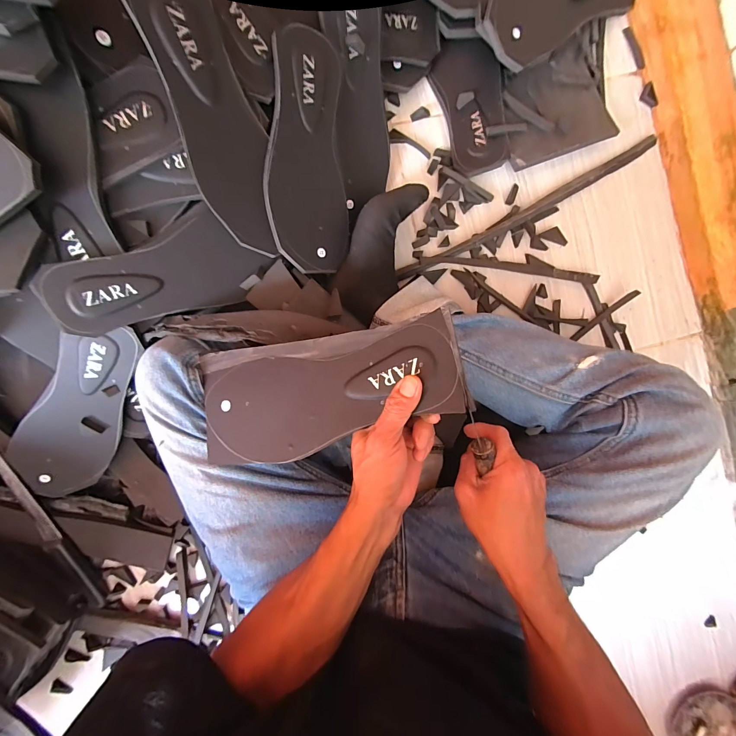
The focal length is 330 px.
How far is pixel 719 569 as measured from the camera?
526 millimetres

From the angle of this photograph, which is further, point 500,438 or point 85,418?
point 85,418

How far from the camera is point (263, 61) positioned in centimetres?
35.6

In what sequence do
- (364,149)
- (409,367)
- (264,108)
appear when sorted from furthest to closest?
(364,149) → (264,108) → (409,367)

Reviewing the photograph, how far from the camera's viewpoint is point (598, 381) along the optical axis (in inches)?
13.73

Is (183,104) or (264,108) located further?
(264,108)

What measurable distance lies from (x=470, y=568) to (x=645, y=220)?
554 mm

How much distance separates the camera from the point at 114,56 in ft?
1.054

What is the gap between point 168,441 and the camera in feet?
1.140

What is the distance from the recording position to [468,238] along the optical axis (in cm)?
48.3

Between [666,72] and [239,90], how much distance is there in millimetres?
574

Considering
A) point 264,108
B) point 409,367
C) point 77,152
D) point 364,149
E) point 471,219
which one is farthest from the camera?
point 471,219

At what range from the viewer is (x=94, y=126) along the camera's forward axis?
31.4 cm

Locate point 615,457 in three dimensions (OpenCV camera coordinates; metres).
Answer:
(0.249, 0.090, 0.334)

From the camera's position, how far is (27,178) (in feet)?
0.895

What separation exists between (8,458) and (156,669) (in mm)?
338

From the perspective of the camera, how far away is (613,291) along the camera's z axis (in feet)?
1.645

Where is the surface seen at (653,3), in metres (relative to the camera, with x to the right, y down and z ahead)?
(0.391, -0.500, 0.455)

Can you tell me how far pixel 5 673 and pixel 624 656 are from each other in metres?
0.826

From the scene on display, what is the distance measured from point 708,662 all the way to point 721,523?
227 mm

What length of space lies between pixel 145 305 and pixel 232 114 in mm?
219

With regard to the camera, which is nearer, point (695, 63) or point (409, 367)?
point (409, 367)

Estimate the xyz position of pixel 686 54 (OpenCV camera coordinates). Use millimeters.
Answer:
(440, -434, 459)
